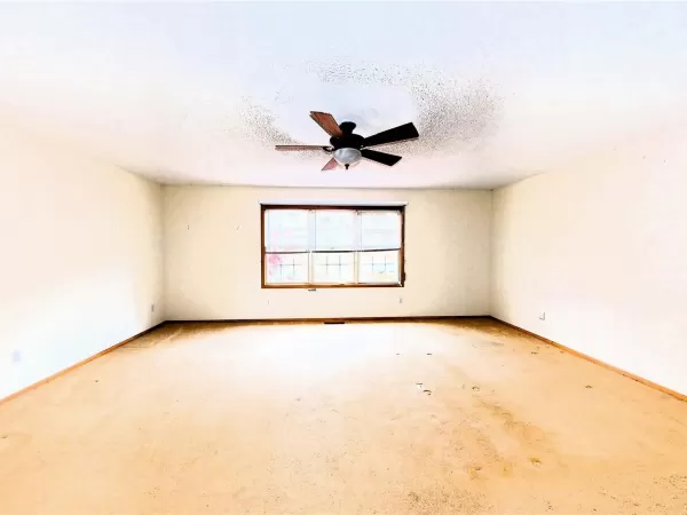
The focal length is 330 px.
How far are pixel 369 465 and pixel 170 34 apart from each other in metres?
2.45

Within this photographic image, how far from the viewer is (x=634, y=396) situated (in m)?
2.80

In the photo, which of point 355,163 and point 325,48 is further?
point 355,163

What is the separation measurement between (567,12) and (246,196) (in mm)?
4622

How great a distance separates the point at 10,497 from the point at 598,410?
368 cm

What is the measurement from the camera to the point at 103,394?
278cm

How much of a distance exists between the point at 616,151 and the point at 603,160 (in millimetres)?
158

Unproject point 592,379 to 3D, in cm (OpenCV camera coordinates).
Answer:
(234, 115, 317)

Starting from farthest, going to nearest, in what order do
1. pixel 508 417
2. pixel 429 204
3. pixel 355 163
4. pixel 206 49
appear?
1. pixel 429 204
2. pixel 355 163
3. pixel 508 417
4. pixel 206 49

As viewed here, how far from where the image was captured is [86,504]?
1.55 m

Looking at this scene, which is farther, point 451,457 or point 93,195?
point 93,195

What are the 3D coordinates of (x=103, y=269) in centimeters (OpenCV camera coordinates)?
(-282, 14, 383)

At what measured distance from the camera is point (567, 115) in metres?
2.52

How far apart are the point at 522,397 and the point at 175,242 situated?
504 cm

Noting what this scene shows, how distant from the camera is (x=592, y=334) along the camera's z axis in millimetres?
3705

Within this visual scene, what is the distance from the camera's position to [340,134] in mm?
2528

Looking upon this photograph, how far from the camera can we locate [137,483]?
1696mm

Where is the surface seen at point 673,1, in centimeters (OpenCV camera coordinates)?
(136, -105, 139)

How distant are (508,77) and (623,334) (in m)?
2.90

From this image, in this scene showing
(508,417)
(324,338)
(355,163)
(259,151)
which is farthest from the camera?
(324,338)

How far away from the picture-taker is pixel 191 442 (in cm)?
208

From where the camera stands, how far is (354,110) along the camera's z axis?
2.39 m

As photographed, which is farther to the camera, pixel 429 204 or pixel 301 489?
pixel 429 204
